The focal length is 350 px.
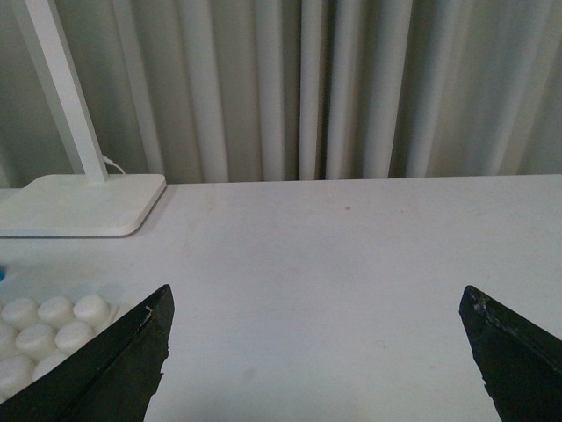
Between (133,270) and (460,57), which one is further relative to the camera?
(460,57)

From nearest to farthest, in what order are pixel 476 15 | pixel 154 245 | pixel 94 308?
1. pixel 94 308
2. pixel 154 245
3. pixel 476 15

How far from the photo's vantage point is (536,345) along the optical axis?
7.3 centimetres

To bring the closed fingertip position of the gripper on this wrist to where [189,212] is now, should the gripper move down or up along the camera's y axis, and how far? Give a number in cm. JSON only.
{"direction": "up", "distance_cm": 2.7}

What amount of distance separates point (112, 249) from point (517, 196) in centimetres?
56.5

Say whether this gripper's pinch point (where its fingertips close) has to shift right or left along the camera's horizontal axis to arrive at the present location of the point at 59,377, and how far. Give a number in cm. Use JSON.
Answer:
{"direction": "left", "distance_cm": 4.9}

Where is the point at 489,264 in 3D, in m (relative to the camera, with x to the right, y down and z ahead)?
(0.231, 0.054, 0.385)

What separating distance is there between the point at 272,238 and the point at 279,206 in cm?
8.1

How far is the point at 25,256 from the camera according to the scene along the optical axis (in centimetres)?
41.3

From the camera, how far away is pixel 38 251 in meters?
0.421

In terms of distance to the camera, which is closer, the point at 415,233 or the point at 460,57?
the point at 415,233

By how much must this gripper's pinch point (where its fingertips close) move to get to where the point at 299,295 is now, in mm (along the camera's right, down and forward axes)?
(11, 58, 249)

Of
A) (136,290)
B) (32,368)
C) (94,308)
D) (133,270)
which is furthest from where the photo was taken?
(133,270)

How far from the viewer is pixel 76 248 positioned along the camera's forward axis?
425 millimetres

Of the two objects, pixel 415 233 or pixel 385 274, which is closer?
pixel 385 274

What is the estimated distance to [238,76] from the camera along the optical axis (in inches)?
21.27

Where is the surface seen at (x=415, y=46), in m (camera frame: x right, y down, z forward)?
(0.202, -0.254, 0.522)

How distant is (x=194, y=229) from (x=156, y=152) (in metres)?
0.196

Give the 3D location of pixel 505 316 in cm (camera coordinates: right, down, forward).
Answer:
(5.4, 2.4, 8.3)

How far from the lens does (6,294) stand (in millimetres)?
357

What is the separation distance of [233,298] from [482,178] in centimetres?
46.1

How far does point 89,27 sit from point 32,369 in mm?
476

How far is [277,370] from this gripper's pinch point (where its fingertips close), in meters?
0.206

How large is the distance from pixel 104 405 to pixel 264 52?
1.701 ft

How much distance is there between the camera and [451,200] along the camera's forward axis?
0.507 metres

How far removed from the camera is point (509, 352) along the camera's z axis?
0.263ft

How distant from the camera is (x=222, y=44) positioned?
0.513m
